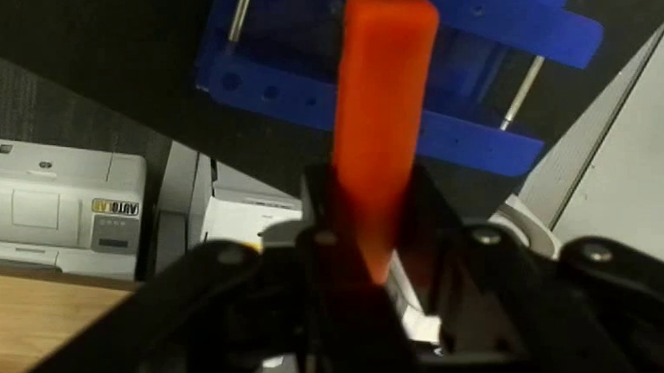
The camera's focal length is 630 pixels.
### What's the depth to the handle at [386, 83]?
141 millimeters

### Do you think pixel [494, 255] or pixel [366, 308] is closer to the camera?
pixel [366, 308]

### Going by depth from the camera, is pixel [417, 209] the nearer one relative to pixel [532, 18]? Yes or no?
yes

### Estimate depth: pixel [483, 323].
111 millimeters

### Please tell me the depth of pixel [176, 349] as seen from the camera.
97 millimeters

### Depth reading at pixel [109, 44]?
368 millimeters

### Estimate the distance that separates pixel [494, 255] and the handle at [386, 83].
44 millimeters

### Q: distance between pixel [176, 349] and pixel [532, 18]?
320 millimeters

